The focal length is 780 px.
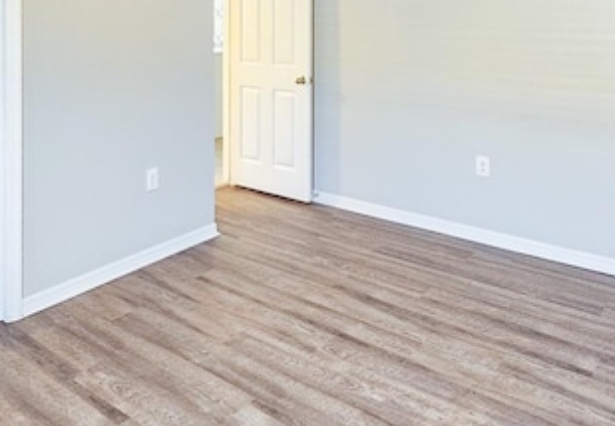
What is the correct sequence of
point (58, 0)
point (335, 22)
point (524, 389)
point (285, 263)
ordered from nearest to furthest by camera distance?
point (524, 389)
point (58, 0)
point (285, 263)
point (335, 22)

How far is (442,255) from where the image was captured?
465cm

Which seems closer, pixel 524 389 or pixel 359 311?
pixel 524 389

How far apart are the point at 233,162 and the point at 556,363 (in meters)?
3.65

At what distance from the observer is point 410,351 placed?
10.7 feet

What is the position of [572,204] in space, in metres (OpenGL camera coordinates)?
(1.51, 0.05, -4.51)

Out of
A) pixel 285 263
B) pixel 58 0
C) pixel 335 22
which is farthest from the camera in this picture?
pixel 335 22

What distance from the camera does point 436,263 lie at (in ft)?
14.7

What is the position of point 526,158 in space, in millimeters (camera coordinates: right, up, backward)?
(1288, 316, -4661)

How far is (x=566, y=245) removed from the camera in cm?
457

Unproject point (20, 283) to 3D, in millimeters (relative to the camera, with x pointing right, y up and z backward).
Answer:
(-1303, -322, -3467)

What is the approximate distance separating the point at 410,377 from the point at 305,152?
9.72 feet

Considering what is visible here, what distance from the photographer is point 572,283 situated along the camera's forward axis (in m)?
4.20

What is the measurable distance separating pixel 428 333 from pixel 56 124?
1970 mm

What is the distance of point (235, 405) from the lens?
2.72 meters

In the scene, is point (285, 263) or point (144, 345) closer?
point (144, 345)

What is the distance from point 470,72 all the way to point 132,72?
2059 millimetres

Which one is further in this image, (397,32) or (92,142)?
(397,32)

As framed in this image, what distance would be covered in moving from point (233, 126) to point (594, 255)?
2.97m

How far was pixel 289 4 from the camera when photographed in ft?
18.5

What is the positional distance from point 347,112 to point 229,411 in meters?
3.24

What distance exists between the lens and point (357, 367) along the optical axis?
3.08 metres

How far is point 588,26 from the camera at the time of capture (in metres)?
4.29
